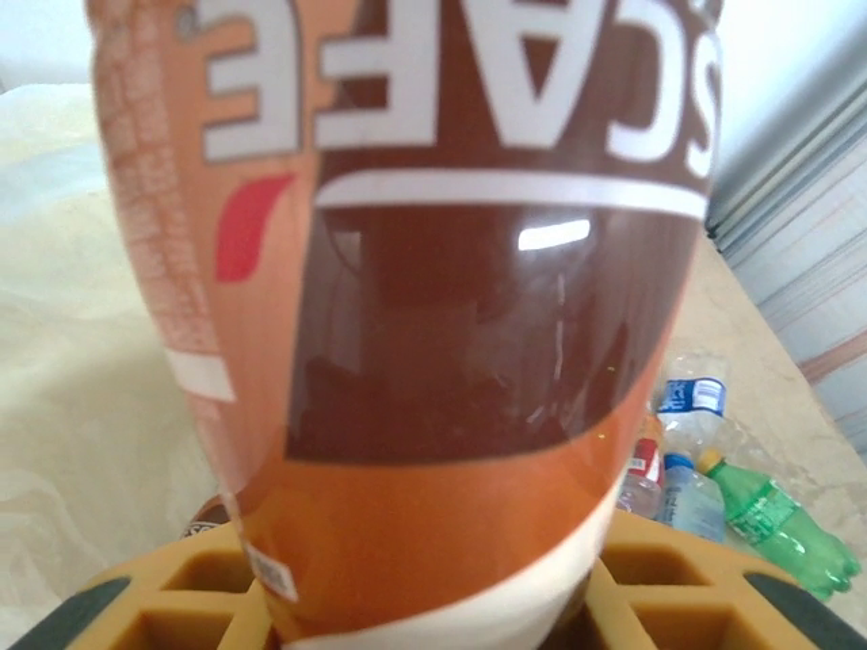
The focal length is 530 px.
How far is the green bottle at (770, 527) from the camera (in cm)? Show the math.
Actual span: about 5.9 cm
Edge pixels: (753, 546), (794, 501)
Apparent span = sqrt((794 - 753)^2 + (546 - 501)^2) = 61 px
Depth = focal length * actual span / apparent span = 530 * 5.9 / 61 = 51.3 cm
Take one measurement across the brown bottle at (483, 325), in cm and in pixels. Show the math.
Actual span: about 5.2 cm
Edge pixels: (157, 325), (669, 325)
Apparent span = 669 - 157 = 512 px
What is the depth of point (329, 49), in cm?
4.0
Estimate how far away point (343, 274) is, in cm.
4.3
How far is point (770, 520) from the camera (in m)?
0.50
